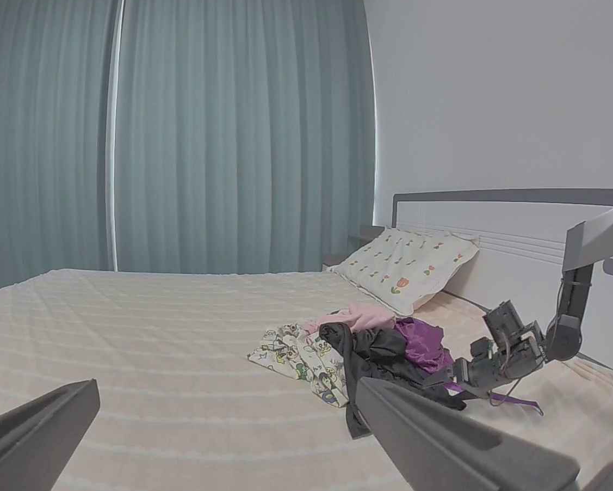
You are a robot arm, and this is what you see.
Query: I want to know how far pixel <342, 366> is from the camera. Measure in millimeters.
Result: about 572 mm
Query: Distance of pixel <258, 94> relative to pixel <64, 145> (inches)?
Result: about 55 in
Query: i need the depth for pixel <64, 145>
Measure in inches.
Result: about 55 in
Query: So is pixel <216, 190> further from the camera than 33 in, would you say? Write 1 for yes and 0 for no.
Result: 1
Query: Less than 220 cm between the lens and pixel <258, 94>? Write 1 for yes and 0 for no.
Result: 1
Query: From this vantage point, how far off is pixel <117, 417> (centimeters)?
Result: about 36 cm
